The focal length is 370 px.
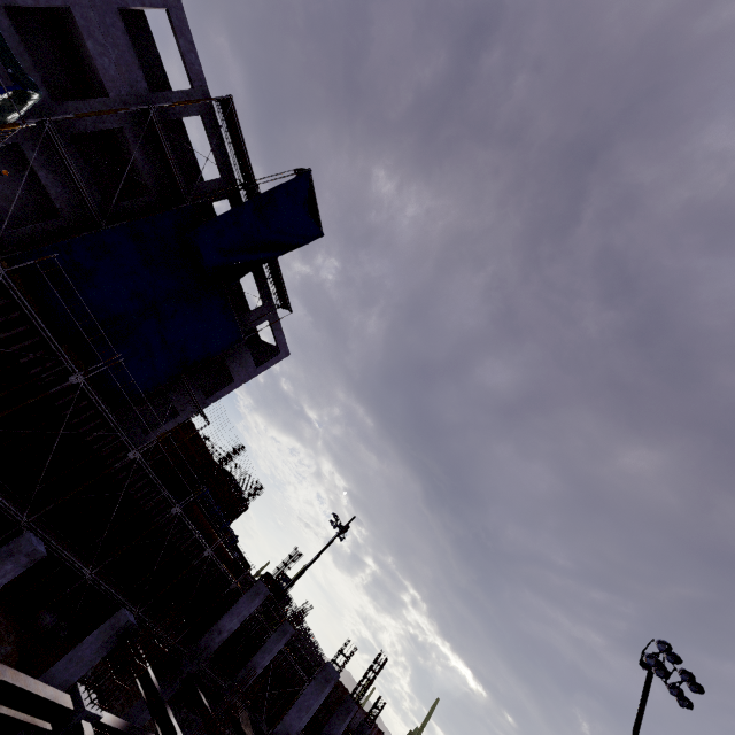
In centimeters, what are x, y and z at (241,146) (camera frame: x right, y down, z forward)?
(-673, -1183, 1967)

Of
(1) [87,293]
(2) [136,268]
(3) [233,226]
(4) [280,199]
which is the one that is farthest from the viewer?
(4) [280,199]

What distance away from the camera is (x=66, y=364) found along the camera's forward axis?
41.1 feet

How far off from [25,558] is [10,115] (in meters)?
10.4

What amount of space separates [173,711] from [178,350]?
23349 millimetres

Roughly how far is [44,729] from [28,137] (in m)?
19.3

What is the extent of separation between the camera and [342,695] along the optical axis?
3906 centimetres

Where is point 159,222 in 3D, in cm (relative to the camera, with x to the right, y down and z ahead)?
(-990, -690, 1745)

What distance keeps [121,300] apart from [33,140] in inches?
266

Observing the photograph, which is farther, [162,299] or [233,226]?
[233,226]

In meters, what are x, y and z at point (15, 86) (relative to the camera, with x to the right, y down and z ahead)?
(-5.82, -4.64, 6.07)

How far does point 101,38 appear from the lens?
50.3ft

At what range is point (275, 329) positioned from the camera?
26547mm

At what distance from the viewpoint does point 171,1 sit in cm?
1659

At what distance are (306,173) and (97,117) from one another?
33.6 ft

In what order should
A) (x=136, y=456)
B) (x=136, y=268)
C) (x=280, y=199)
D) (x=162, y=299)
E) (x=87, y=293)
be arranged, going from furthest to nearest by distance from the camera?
(x=280, y=199), (x=162, y=299), (x=136, y=268), (x=87, y=293), (x=136, y=456)

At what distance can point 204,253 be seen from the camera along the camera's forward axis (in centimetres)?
1902

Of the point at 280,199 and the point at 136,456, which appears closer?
the point at 136,456

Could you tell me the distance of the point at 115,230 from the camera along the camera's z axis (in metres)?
16.3

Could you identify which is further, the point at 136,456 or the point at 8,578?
the point at 136,456

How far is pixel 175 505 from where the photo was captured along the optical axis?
19.3m

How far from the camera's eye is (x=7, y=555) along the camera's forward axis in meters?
9.50

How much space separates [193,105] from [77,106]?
16.7ft
